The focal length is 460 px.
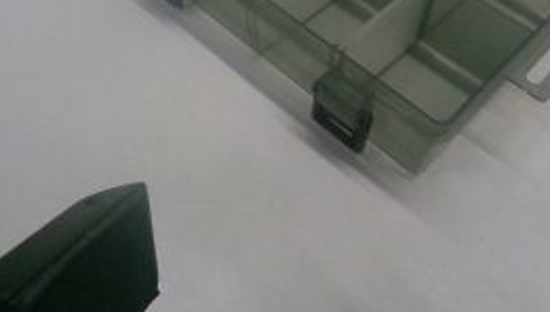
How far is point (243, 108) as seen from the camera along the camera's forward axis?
0.694 ft

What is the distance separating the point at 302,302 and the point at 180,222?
0.190ft

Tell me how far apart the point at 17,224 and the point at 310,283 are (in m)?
0.116

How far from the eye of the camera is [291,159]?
0.648 ft

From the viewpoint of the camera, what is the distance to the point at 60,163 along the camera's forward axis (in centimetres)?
20.2

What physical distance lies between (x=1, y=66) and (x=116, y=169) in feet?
0.269

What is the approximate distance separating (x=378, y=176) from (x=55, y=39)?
0.550 ft

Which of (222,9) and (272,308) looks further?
(222,9)

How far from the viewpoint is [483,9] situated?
183 millimetres

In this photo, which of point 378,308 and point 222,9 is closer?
point 378,308

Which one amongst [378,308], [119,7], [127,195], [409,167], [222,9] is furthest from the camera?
[119,7]

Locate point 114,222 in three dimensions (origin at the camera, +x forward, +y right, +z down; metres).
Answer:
(0.079, -0.026, 0.011)

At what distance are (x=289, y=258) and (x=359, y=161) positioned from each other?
52 mm

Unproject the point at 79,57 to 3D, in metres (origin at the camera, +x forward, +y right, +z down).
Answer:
(0.231, -0.091, -0.046)

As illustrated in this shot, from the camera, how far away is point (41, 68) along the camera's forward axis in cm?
22.8

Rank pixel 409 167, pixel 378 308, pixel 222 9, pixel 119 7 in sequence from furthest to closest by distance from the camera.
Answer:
1. pixel 119 7
2. pixel 222 9
3. pixel 409 167
4. pixel 378 308

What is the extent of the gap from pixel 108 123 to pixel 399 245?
135 millimetres

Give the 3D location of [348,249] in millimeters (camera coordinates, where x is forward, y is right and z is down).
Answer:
(176, 29, 37)

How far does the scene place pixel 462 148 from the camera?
195 mm

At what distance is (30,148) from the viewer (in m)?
0.206

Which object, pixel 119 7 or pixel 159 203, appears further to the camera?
pixel 119 7

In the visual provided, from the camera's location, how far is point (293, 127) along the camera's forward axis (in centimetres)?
20.5

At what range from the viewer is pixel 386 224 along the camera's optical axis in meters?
0.180
